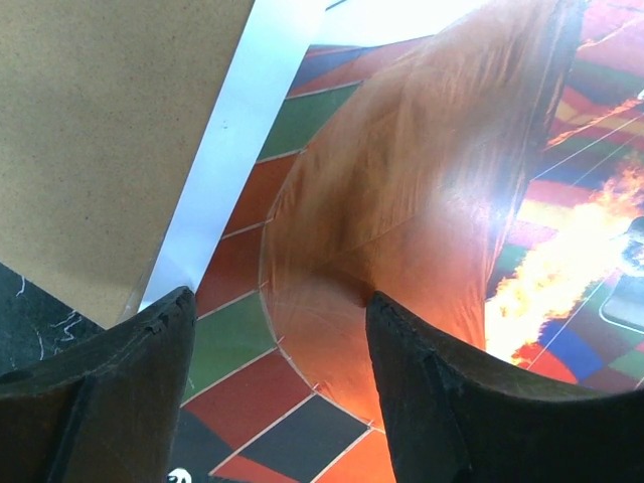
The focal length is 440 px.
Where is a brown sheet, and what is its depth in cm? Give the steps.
Location: (401, 193)
Opposite edges: (300, 157), (508, 222)
Apparent size = √((508 − 300)² + (222 − 157)²) = 218 px
Real size ≈ 6.3 cm
Distance from the camera = focal length × real size ÷ apparent size = 440 × 6.3 ÷ 218 = 12.7 cm
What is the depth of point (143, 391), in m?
0.098
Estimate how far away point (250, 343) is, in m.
0.155
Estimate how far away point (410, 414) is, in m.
0.099
